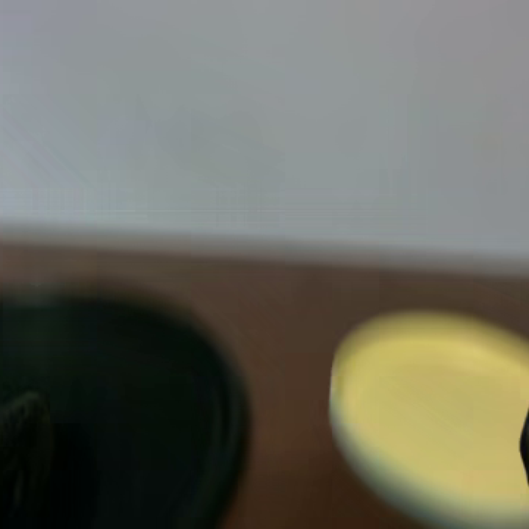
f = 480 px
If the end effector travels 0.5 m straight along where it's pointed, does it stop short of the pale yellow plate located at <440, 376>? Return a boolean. false
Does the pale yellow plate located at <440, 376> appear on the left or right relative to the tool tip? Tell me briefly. Going by the photo, right.
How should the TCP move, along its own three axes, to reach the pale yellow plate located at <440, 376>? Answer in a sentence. It's 0.132 m right, 0.182 m down and 0.253 m forward in the gripper's frame.
